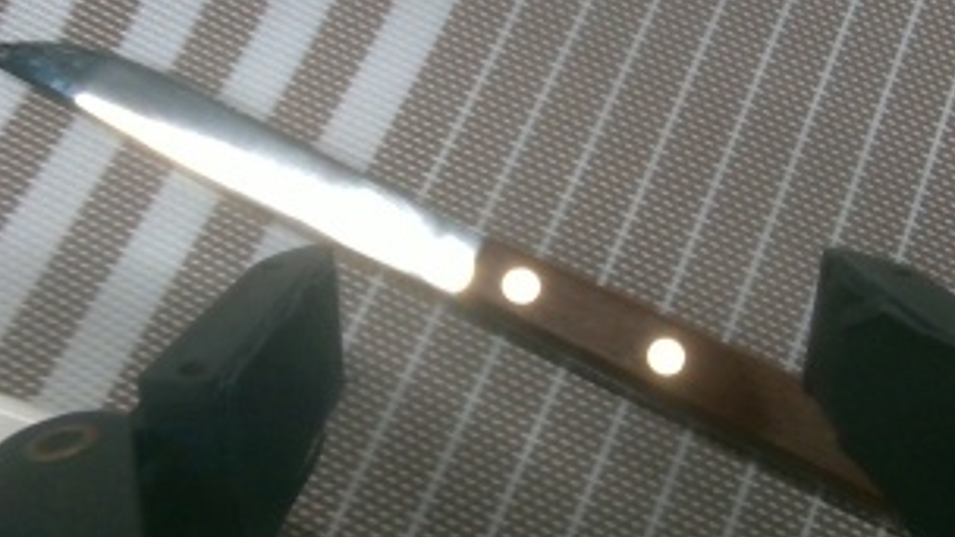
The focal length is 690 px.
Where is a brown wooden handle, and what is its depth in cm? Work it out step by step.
Location: (730, 394)
Edges: (666, 412), (702, 335)
Apparent span = sqrt((702 - 666)**2 + (412 - 335)**2) = 85 px
Real span ~ 1.6 cm
Depth = focal length * real span / apparent span = 690 * 1.6 / 85 = 13.0 cm
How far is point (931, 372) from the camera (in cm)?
7.5
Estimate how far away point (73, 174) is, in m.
0.137
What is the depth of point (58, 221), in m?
0.135
